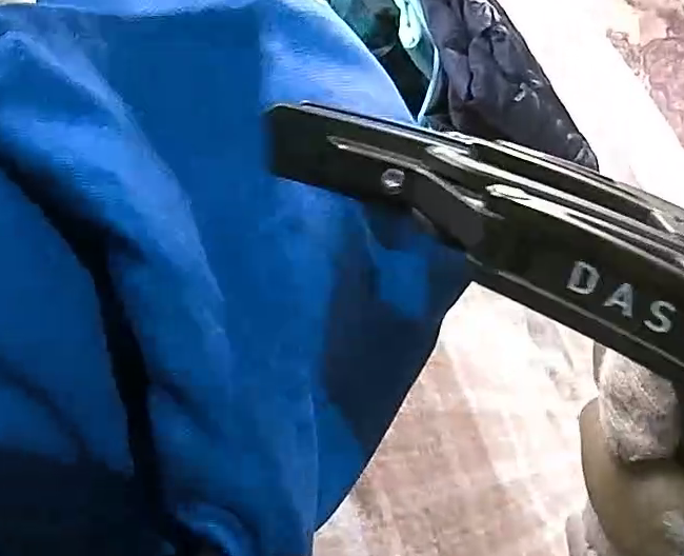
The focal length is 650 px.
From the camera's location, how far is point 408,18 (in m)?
0.55

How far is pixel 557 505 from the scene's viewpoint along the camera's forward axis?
38.9 centimetres

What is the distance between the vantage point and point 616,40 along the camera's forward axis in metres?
1.42

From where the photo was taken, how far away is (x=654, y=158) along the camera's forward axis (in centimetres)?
132.1

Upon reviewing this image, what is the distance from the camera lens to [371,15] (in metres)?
0.59

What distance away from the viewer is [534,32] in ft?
5.14

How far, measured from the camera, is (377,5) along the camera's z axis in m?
0.58

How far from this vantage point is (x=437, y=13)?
0.55m
